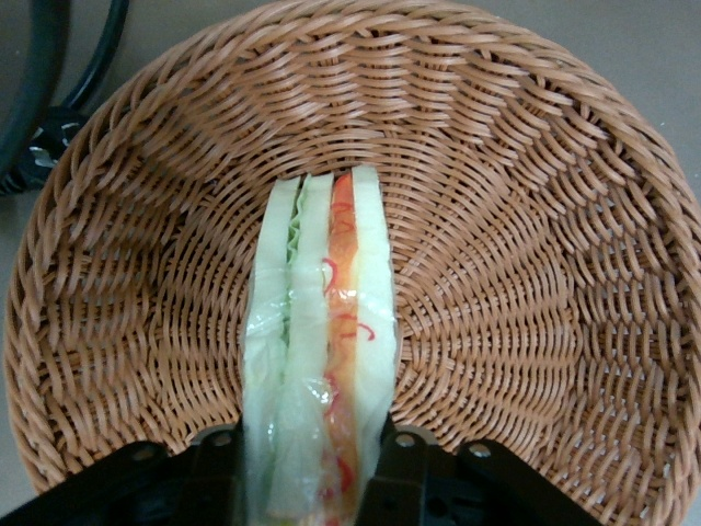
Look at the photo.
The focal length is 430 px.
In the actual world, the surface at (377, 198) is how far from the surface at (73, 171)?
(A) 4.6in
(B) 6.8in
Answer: (A) 4.6in
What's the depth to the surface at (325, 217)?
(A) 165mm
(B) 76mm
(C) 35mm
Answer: (A) 165mm
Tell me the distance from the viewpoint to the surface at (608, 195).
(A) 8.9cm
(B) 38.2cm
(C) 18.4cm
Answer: (C) 18.4cm
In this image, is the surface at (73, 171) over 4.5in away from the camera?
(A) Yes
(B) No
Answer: (A) Yes
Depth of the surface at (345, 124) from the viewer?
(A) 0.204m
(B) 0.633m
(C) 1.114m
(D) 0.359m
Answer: (A) 0.204m
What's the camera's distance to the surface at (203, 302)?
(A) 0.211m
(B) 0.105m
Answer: (A) 0.211m
